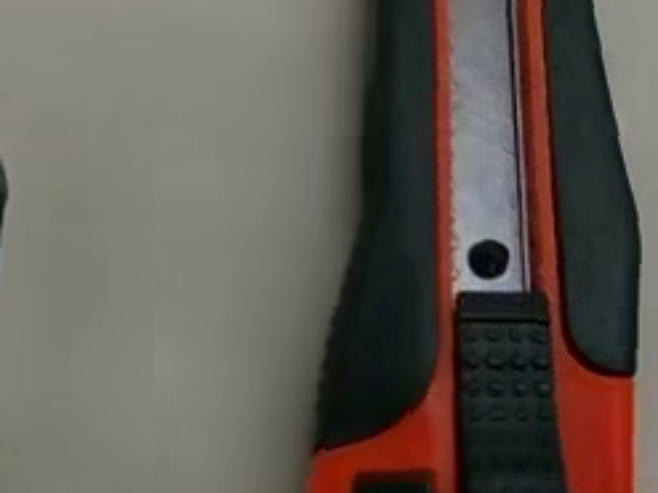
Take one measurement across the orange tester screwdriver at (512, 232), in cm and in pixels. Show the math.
True span ≈ 3.7 cm
Opposite edges: (358, 227), (637, 237)
Apparent span = √((637 - 358)² + (237 - 227)²) = 279 px
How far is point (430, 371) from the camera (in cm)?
13.0
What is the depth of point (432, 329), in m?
0.132
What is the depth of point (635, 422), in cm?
12.8
